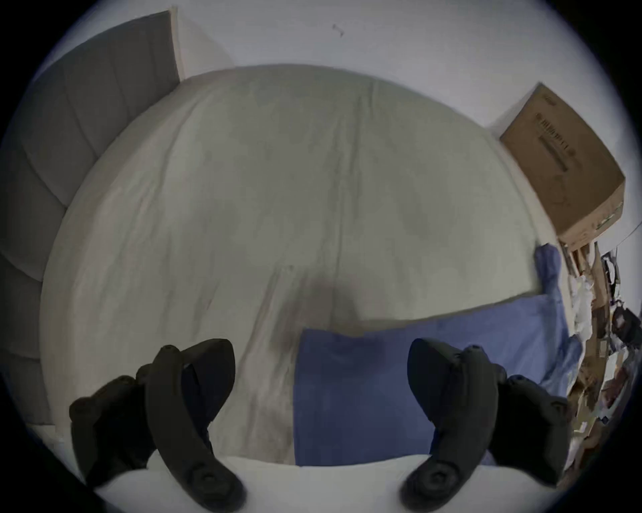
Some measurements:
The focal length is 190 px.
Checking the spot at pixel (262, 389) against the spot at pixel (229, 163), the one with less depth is the spot at pixel (262, 389).
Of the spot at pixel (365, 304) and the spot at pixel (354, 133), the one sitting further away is the spot at pixel (354, 133).
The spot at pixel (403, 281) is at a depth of 15 centimeters.
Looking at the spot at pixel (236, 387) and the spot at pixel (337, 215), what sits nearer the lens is the spot at pixel (236, 387).
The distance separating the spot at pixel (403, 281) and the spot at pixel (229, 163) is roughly 22 centimeters.
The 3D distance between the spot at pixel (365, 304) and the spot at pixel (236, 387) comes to 11 centimeters.
